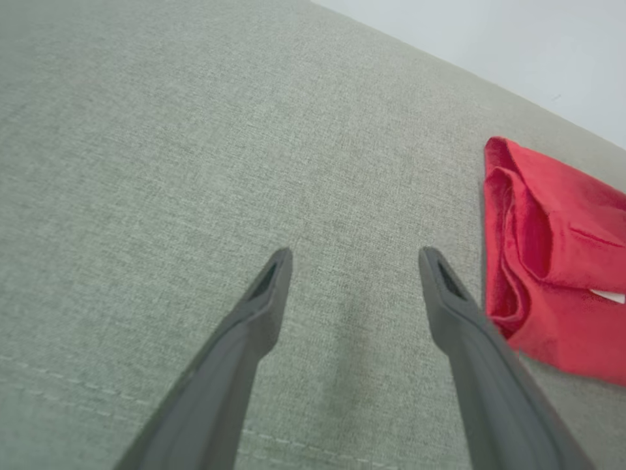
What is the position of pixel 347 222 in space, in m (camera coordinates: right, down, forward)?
(0.016, -0.006, 0.152)

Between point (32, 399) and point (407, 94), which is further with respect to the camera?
point (407, 94)

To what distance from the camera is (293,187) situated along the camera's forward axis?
0.512ft

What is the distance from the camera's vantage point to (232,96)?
7.15 inches

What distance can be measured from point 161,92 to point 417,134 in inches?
5.94

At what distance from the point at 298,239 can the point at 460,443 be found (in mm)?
103

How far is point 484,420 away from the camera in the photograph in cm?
5.9

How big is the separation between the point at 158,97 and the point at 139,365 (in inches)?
5.16

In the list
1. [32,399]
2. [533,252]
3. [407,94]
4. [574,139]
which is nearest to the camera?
[32,399]

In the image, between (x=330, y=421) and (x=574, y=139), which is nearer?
(x=330, y=421)

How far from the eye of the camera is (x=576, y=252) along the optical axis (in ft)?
0.47

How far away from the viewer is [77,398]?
0.341 feet

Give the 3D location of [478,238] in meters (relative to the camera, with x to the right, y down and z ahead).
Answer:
(0.090, 0.002, 0.163)

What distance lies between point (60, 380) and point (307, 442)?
0.268ft

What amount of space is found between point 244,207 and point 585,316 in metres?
0.17

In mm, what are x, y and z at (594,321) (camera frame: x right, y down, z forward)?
(140, 44, 141)

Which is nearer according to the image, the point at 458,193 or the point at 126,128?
the point at 126,128

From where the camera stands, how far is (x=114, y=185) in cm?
13.9

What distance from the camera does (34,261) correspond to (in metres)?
0.12

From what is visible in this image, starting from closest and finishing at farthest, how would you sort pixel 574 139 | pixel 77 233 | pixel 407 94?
1. pixel 77 233
2. pixel 407 94
3. pixel 574 139

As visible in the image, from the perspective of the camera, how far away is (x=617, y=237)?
15.7 centimetres

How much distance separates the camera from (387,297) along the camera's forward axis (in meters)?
0.14

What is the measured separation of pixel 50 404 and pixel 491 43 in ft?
2.09
